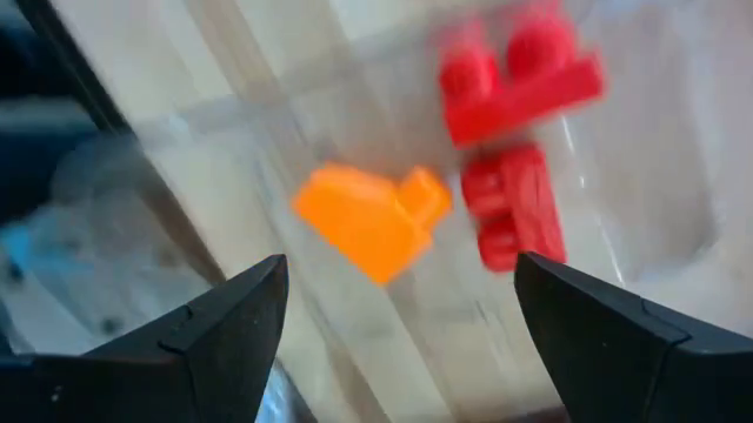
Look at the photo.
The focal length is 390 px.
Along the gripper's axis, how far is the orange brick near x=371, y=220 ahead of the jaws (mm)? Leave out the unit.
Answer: 76
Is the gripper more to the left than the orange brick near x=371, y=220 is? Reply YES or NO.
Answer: NO
